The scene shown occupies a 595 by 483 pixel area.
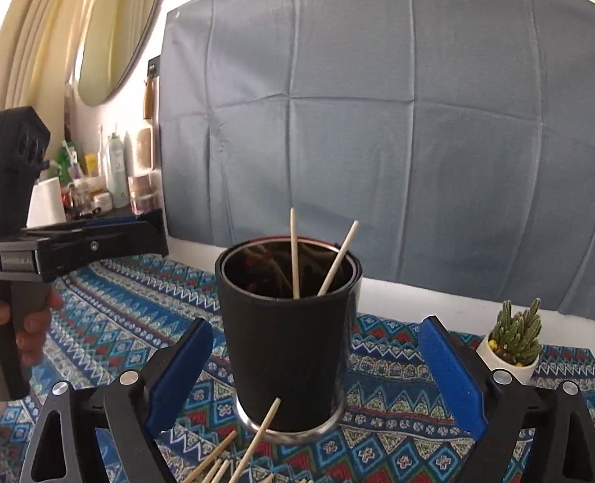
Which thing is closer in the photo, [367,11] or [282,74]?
[367,11]

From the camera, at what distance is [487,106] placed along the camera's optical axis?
30.3 centimetres

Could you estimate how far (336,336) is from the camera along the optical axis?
0.177m

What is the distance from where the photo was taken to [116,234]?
133 mm

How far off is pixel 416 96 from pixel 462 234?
0.230 m

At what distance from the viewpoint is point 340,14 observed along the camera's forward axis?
1.133 feet

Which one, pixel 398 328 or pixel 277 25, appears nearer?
pixel 398 328

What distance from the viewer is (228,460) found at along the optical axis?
0.610 ft

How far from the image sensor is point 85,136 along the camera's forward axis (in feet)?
2.560

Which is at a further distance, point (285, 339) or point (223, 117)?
point (223, 117)

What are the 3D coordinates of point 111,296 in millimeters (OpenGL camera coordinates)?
(-339, -98, -412)

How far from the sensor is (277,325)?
162 mm

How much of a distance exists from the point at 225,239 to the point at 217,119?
26.4cm

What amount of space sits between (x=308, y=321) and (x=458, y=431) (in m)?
0.217

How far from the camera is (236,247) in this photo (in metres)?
0.226

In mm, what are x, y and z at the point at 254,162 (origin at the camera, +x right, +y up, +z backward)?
(-82, 151, -508)

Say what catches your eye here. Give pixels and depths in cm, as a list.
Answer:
- grey cloth [403,126]: 37.3 cm
- white pot [516,348]: 19.9 cm

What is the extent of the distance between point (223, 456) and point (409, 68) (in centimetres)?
54.0
